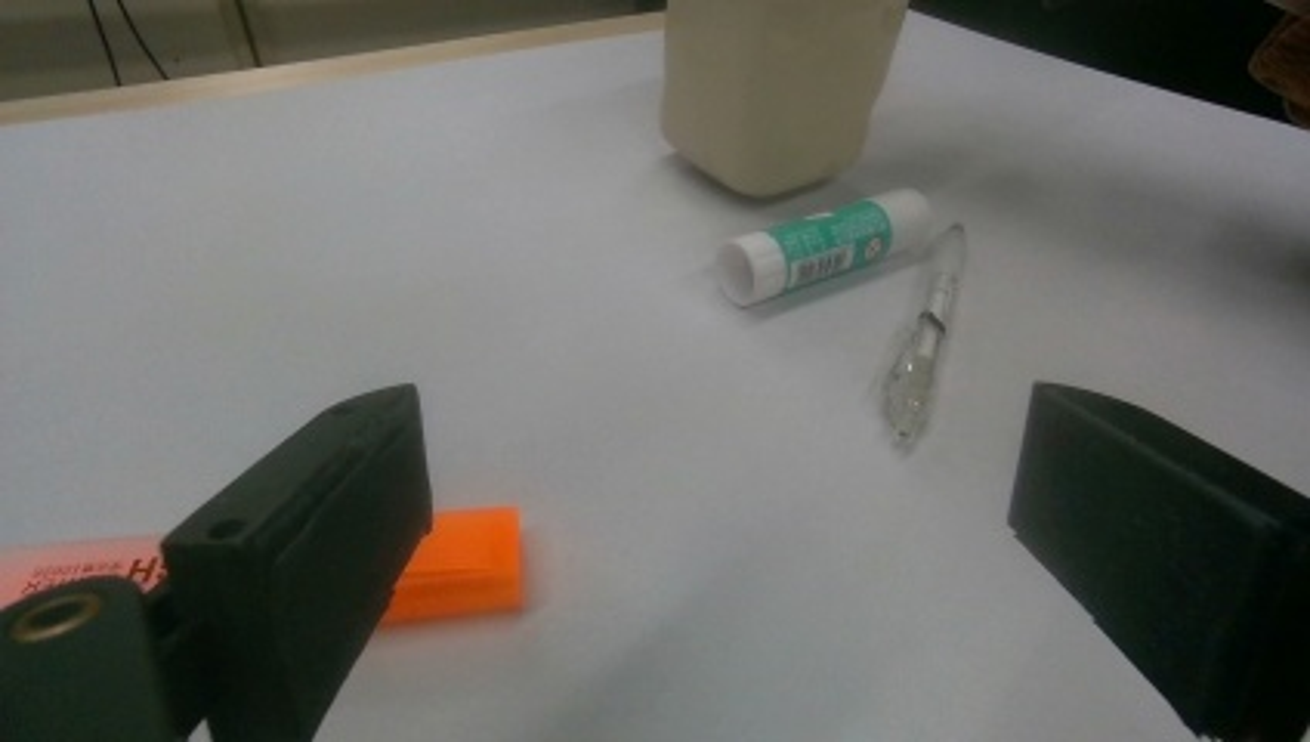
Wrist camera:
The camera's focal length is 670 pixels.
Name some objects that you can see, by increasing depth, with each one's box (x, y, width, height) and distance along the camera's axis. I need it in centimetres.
1. orange highlighter: [0, 507, 525, 118]; 15.6 cm
2. clear plastic pen: [884, 223, 83, 225]; 22.3 cm
3. white green glue stick: [717, 189, 213, 117]; 24.8 cm
4. beige plastic container: [661, 0, 247, 198]; 27.1 cm

